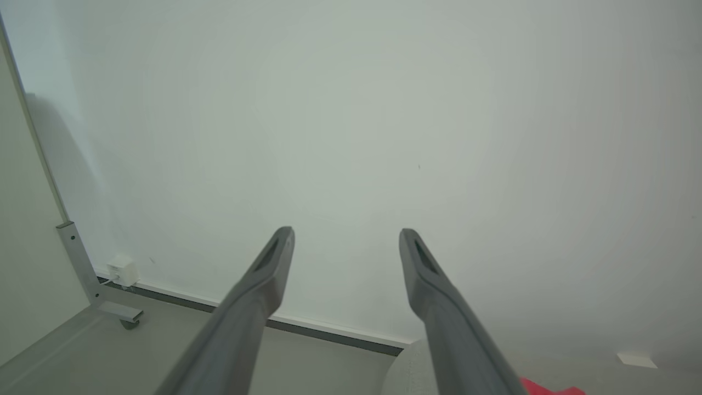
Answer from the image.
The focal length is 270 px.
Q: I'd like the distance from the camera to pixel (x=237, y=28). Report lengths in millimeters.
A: Depth: 563 mm.
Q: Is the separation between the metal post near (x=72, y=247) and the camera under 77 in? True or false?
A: True.
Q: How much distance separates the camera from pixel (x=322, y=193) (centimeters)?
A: Roughly 67 cm from the viewpoint.
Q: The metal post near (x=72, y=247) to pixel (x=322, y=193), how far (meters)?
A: Roughly 0.80 m.
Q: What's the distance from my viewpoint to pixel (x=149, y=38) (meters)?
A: Maybe 0.62 m.
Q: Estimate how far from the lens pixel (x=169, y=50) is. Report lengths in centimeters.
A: Its depth is about 62 cm.
